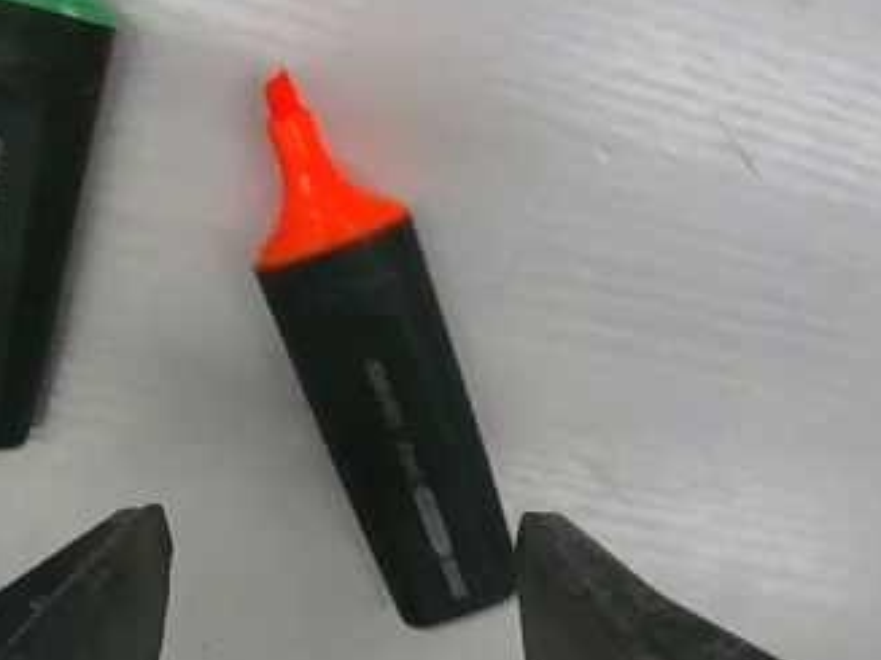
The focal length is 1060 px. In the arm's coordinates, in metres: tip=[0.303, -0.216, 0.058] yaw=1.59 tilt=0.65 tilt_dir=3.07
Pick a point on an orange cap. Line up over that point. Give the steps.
Orange cap: pixel (330, 211)
Spot straight below the gripper: (336, 465)
Error right in the image: about 0.000 m
Error up in the image: about 0.043 m
Image right, in the arm's axes = (cos(yaw), sin(yaw)) = (cos(1.59), sin(1.59)) = (-0.019, 1.000)
Image up, in the arm's axes = (-sin(yaw), cos(yaw)) = (-1.000, -0.019)
Move = error right * image right + error up * image up = 0.000 * (-0.019, 1.000) + 0.043 * (-1.000, -0.019) = (-0.043, -0.001) m
Target = tip + move = (0.303, -0.216) + (-0.043, -0.001) = (0.260, -0.217) m
Distance to move = sqrt((-0.043)^2 + (-0.001)^2) = 0.043 m
Already lined up (within 0.02 m)? 0.043 >= 0.02, so no
